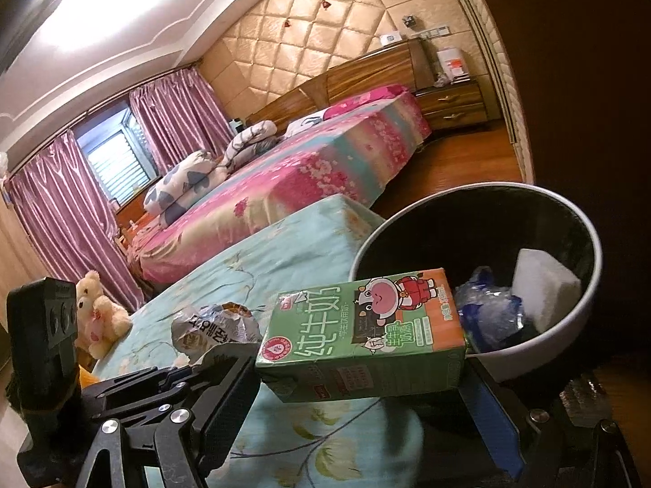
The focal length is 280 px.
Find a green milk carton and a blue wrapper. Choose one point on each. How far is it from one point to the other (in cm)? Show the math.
Green milk carton: at (365, 338), depth ≈ 9.6 cm
Blue wrapper: at (491, 307), depth ≈ 17.0 cm
Offset across the image ≈ 8.6 cm
Depth offset = 17.0 - 9.6 = 7.4 cm
Distance = √(offset across the image² + depth offset²) = √(8.6² + 7.4²) = 11.3 cm
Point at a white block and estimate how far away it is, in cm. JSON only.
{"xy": [546, 285], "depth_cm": 15.4}
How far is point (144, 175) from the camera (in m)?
2.28
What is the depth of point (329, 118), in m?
1.83
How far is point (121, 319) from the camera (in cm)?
46.3
